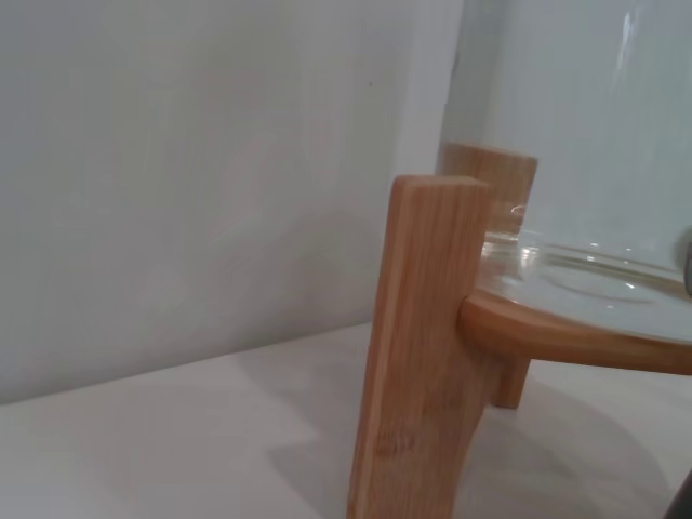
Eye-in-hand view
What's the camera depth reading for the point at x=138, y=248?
35.6 cm
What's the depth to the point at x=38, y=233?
32.0 cm
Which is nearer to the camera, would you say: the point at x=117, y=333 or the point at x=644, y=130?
the point at x=644, y=130
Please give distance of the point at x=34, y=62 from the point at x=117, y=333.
14.7 cm
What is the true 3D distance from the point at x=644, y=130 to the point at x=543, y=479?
17.9 cm
